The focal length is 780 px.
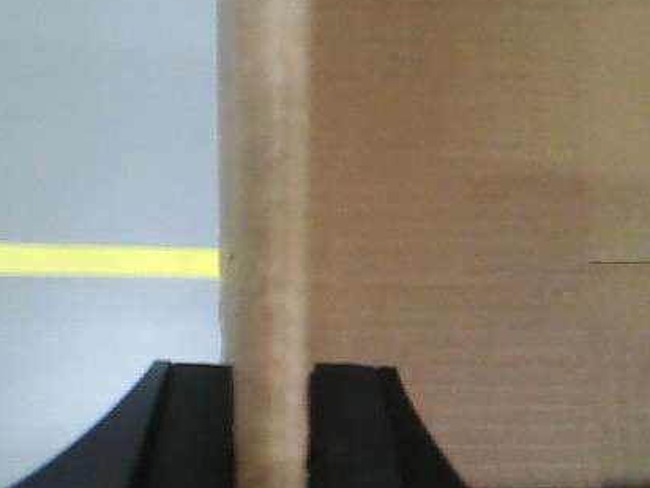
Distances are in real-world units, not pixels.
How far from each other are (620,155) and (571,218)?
0.04m

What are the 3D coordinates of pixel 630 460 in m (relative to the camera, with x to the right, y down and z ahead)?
(0.116, 0.083, 0.313)

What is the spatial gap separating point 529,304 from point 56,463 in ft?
0.85

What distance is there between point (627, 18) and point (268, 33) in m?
0.30

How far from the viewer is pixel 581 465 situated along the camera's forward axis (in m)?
0.31

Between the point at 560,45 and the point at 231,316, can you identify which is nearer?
the point at 231,316

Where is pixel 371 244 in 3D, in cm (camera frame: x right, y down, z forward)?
(1.8, 0.0, 30.6)

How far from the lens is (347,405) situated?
9.9 cm

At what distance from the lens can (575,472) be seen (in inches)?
12.14

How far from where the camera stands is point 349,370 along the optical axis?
4.22 inches

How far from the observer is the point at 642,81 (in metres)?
0.34

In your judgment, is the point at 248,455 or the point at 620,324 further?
the point at 620,324

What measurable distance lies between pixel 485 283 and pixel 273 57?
0.24m

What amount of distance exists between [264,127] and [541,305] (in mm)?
251

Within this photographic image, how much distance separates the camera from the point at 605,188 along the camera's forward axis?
1.084ft

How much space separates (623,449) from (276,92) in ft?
0.90

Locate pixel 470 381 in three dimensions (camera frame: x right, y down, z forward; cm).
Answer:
(5.5, 5.2, 30.4)

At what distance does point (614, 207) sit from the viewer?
330mm

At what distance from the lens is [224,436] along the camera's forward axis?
92 mm

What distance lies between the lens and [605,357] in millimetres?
317
